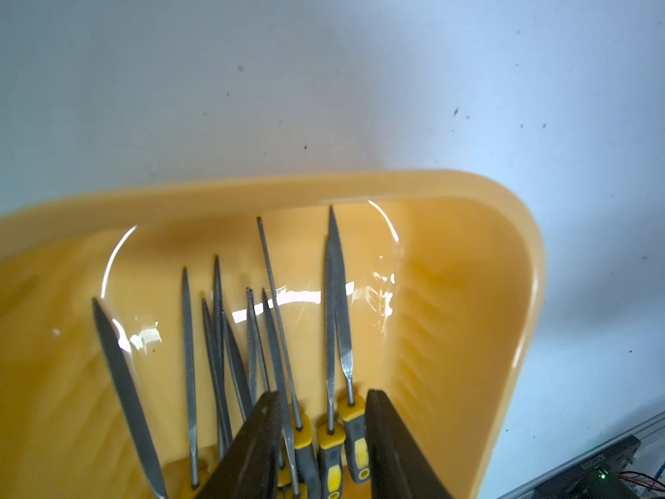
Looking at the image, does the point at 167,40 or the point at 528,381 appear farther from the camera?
the point at 528,381

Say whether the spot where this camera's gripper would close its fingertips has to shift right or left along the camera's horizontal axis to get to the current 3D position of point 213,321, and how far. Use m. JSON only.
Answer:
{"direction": "left", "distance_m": 0.052}

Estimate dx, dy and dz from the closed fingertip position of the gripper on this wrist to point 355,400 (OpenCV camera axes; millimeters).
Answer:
(16, 37, 77)

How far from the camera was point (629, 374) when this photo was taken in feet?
1.110

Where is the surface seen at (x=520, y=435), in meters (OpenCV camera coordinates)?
(0.195, 0.181, 0.298)

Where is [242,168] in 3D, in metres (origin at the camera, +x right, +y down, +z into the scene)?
(-0.036, -0.030, 0.111)

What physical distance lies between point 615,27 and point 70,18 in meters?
0.241

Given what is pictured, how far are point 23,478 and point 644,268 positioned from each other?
1.324ft

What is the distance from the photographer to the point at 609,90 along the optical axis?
164 millimetres

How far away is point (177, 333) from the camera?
124 mm

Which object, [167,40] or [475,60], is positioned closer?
[167,40]

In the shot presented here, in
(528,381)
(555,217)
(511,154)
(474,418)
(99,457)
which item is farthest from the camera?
(528,381)

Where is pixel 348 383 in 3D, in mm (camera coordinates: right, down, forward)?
(9, 73, 165)

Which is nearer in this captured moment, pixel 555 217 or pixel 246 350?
pixel 246 350

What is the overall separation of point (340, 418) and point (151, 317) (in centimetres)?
12.4

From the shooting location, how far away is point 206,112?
0.327 ft

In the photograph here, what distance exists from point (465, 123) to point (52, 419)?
0.638ft

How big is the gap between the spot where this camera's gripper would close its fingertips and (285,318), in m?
0.052

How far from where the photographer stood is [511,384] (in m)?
0.111

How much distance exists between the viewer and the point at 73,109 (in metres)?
0.087

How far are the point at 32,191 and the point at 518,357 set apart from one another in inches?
7.03

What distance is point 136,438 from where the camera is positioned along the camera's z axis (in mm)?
125

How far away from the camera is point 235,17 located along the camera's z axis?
0.093 meters

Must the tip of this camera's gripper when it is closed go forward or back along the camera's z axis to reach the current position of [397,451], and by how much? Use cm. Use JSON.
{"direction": "back", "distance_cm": 2.8}

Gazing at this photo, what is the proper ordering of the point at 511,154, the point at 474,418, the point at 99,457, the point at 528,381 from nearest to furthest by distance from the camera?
1. the point at 99,457
2. the point at 474,418
3. the point at 511,154
4. the point at 528,381

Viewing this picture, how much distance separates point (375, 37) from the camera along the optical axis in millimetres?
110

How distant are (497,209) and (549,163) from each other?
13.3 centimetres
